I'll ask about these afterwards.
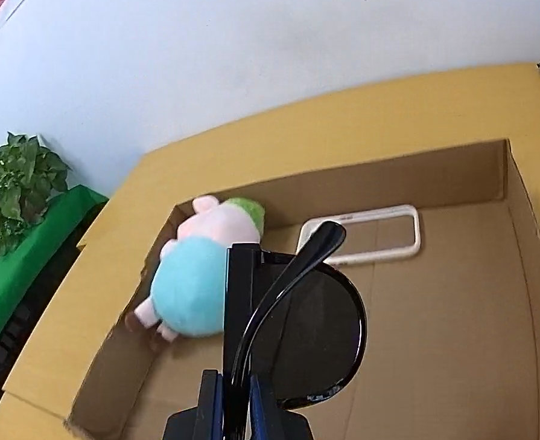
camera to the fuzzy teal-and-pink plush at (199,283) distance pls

36.0 centimetres

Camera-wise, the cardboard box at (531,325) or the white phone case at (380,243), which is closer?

the cardboard box

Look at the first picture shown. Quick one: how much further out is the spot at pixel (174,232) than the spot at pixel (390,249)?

10.4 centimetres

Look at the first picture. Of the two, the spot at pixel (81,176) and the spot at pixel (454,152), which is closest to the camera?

the spot at pixel (454,152)

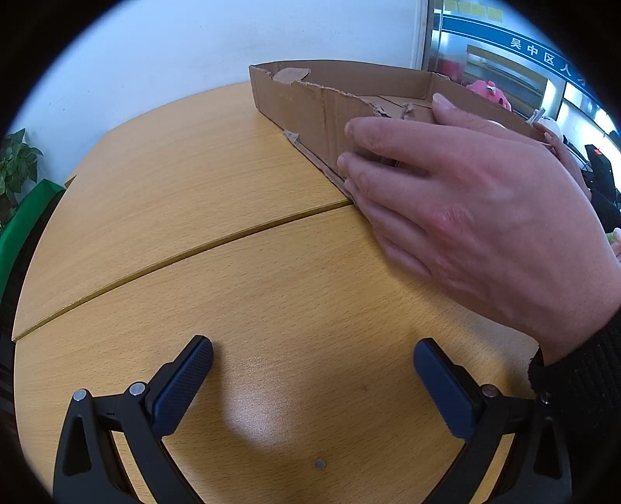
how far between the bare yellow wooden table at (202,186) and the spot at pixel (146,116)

62.4 centimetres

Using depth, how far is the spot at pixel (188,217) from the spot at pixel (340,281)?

14.2 centimetres

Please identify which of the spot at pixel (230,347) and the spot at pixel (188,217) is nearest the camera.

the spot at pixel (230,347)

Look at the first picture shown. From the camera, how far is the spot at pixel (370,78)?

76.7 centimetres

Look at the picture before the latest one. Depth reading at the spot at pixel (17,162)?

103.1 centimetres

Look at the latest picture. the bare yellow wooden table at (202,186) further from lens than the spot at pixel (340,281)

yep

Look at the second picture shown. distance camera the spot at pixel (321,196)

19.9 centimetres

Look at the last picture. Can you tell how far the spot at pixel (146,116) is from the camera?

48.9 centimetres

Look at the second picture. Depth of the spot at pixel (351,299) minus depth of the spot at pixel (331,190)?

-6.3 centimetres

